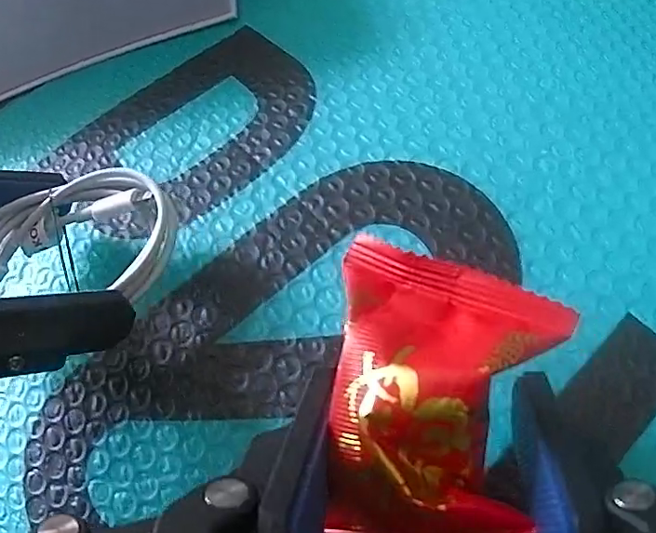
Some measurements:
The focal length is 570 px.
I wonder if pixel column 559, row 360 is further away from the camera than pixel column 290, row 275. Yes or no?
no
From the camera's point of view, is pixel column 291, row 262 or pixel column 541, row 435 farther away?
pixel column 291, row 262
Is pixel column 556, row 332 nearer to the camera than pixel column 73, row 203, or the other way round?
pixel column 556, row 332
Could you check if pixel column 215, row 427 is closer to the camera than 10 centimetres? Yes or no?
no
Tell me the distance between pixel column 290, row 275 and pixel column 541, row 435. A rough figure will do.
around 10 centimetres
Taking depth into account, what's the distance between pixel column 559, row 360 and pixel column 556, row 332? A rough figure will do.
around 5 centimetres
